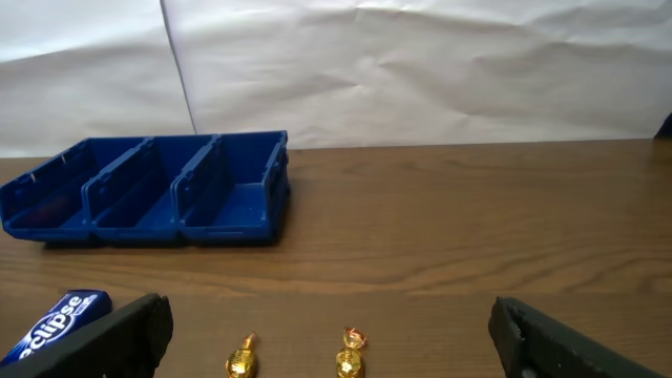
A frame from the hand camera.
<question>Say which is more distant from the camera: the blue gum pack at (53, 321) or the point at (642, 107).</question>
<answer>the point at (642, 107)</answer>
<question>Which sits further from the lens, the point at (294, 317) or the point at (292, 118)?</question>
<answer>the point at (292, 118)</answer>
<question>Tell me how far into the scene the point at (284, 319) sits, measured from the camera.</question>
<answer>0.301 m</answer>
